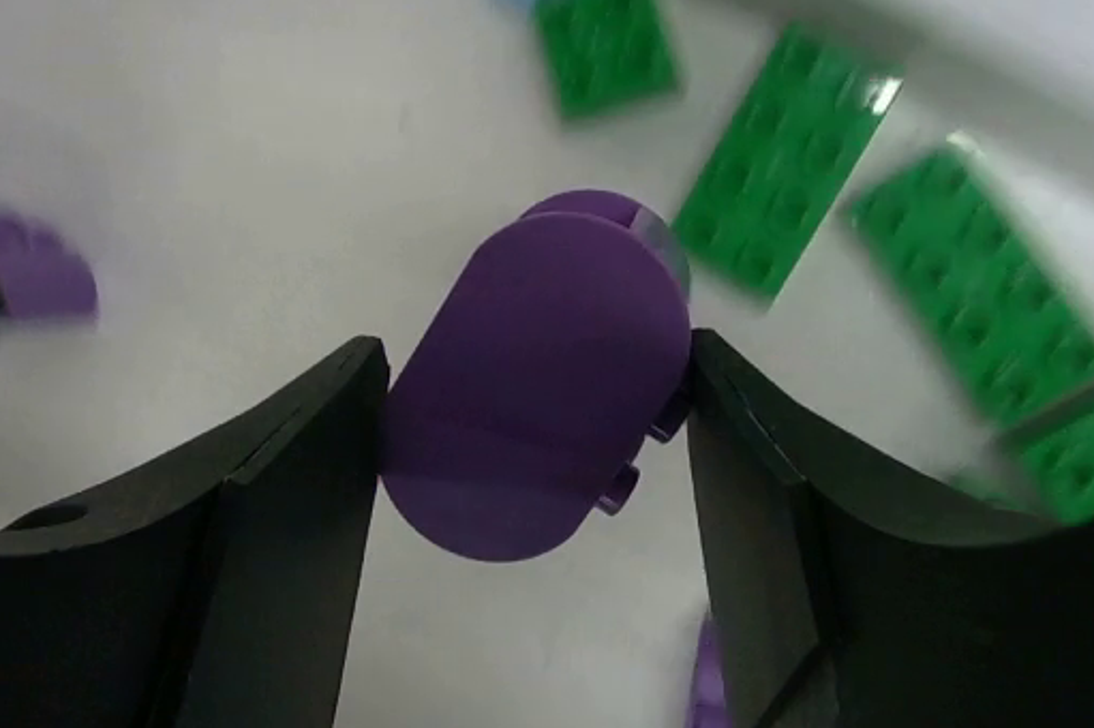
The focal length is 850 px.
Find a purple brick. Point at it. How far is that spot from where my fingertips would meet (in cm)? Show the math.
Where the fingertips would meet: at (535, 351), depth ≈ 14.9 cm
Purple brick: at (536, 440), depth ≈ 13.5 cm
Forward = object depth − fingertip depth = 13.5 − 14.9 = -1.4 cm
Right of the fingertips ≈ 0.1 cm
Down from the fingertips ≈ 1.2 cm
Straight-line distance = √(forward² + right² + down²) = √((-1.4)² + 0.1² + 1.2²) = 1.8 cm
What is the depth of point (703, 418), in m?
0.125
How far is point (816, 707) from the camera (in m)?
0.071
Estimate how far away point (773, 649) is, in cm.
8.4
